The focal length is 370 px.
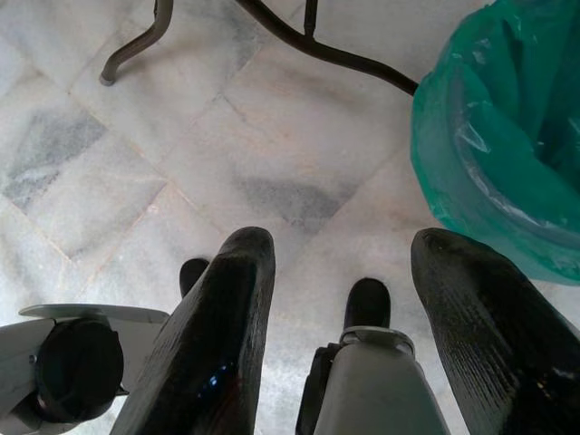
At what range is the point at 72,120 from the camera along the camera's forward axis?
2.481 ft

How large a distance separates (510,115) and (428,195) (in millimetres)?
116

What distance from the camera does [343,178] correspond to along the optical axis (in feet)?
2.112

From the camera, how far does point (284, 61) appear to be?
27.05 inches

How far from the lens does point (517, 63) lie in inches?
14.52

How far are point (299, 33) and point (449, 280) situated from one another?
1.695 feet

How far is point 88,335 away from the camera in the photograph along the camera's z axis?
31.0 centimetres

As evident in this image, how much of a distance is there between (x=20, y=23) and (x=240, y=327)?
1.062 meters

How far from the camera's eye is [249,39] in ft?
2.313

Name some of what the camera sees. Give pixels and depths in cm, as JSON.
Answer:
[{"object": "tiled floor", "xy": [273, 163], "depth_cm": 66.7}, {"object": "green-lined bin", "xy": [507, 137], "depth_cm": 34.6}]

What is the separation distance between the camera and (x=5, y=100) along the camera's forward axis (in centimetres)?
79.4

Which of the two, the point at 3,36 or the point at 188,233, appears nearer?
the point at 188,233

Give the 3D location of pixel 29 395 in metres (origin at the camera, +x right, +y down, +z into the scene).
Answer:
(-0.193, 0.133, 0.270)

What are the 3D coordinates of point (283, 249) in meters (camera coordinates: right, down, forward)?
(-0.012, 0.061, 0.646)

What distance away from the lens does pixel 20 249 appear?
2.424ft

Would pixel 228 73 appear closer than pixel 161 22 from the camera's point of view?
No

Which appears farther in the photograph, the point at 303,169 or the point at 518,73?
the point at 303,169

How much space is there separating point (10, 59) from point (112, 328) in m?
0.788
